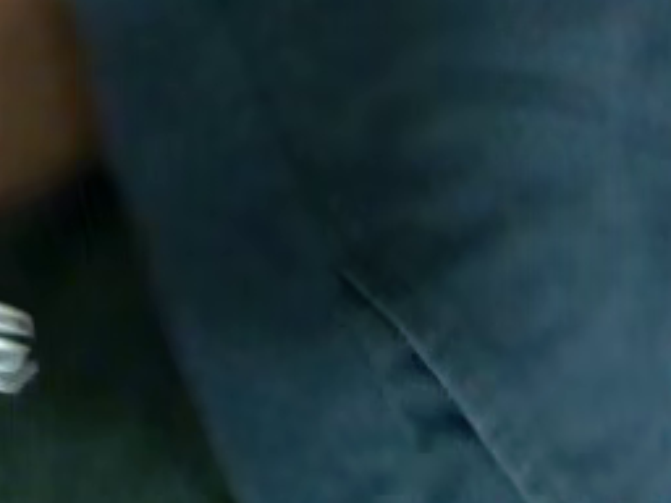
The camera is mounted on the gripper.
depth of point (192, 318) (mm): 163
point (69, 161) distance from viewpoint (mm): 175
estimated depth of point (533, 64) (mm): 184
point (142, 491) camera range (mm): 161
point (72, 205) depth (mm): 165
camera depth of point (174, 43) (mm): 172
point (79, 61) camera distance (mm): 176
